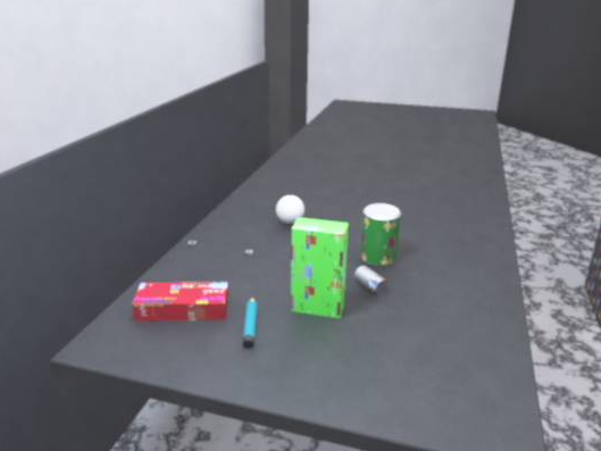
> What's the depth to the spot at pixel (177, 285)? Spell it out.
Thirty-eight inches
> camera distance: the battery at (372, 281) less than the spot at pixel (47, 216)? Write 1 for yes and 0 for no.
1
> How far is the can at (380, 234) from me, looking through this camera? Spell it out.
Forty-three inches
> Is the box at (318, 267) in excess of 24 inches from the lens? Write 1 for yes and 0 for no.
1
> the spot at pixel (551, 281) vs the spot at pixel (277, 272), which is further away
The spot at pixel (551, 281)
> Need to know if the spot at pixel (213, 294) is further from the camera than the spot at pixel (590, 407). Write 1 for yes and 0 for no.
0
> I need the actual distance from the box at (318, 267) to the can at (380, 234), not the on-screen one. Spell it out.
Eight inches
> The spot at pixel (380, 223) is how far from the battery at (372, 281)? Spell it out.
Five inches
